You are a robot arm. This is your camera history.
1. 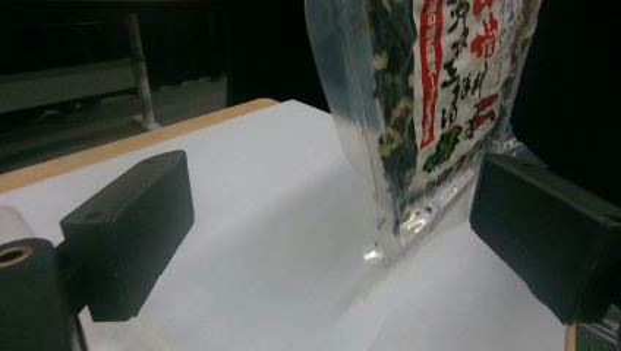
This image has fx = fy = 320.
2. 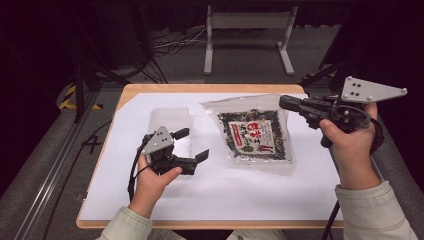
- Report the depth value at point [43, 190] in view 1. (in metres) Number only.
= 0.348
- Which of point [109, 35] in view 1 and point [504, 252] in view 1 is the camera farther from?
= point [109, 35] in view 1
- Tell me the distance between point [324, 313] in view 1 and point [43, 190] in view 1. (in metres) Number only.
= 0.333
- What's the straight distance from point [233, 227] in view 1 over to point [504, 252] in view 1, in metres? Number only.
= 0.290
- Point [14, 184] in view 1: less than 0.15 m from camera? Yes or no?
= no
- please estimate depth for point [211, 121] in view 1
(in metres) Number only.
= 0.568
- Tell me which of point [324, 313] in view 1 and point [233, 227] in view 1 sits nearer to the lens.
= point [324, 313] in view 1
